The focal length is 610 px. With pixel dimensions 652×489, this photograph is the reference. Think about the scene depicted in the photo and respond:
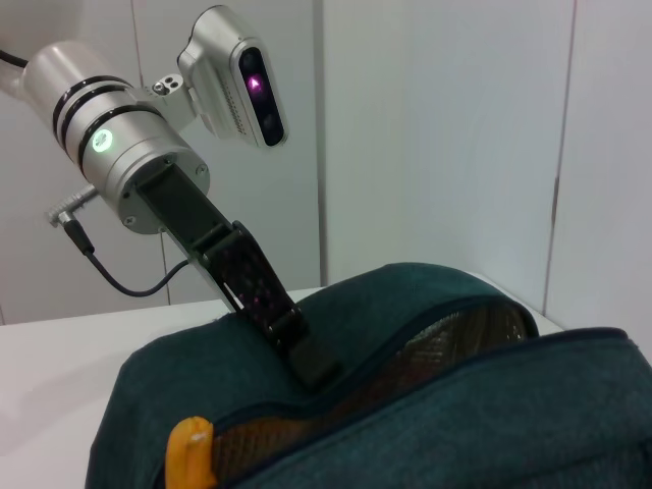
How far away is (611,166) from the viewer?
1.742 ft

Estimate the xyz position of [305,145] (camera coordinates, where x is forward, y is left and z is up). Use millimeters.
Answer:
(1387, 63, 229)

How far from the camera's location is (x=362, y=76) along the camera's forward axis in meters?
1.073

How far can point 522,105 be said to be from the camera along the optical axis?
64.0 centimetres

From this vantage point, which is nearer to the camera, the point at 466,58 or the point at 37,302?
the point at 466,58

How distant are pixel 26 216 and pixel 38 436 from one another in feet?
3.132

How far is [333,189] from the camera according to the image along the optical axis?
1322mm

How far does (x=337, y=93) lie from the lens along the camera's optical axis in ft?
3.991

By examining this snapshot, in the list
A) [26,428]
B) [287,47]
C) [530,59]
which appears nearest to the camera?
[26,428]

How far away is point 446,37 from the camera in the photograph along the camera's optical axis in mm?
771

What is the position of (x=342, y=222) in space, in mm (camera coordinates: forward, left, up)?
(1286, -20, 50)

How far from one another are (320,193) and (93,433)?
97.6 cm

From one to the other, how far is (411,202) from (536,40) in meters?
0.363

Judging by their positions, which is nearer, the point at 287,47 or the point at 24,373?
the point at 24,373

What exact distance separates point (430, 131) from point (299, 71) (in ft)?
1.877

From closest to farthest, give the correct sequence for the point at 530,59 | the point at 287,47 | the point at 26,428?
the point at 26,428, the point at 530,59, the point at 287,47

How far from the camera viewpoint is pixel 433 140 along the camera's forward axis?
2.746 ft

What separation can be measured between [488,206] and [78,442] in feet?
1.614

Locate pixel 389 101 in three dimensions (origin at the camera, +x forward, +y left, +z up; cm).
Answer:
(96.6, -8.8, 22.7)

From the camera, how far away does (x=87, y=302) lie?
1.425m

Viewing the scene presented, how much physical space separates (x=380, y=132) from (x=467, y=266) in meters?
0.323

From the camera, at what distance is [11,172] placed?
1291 mm

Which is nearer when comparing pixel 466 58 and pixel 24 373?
pixel 24 373
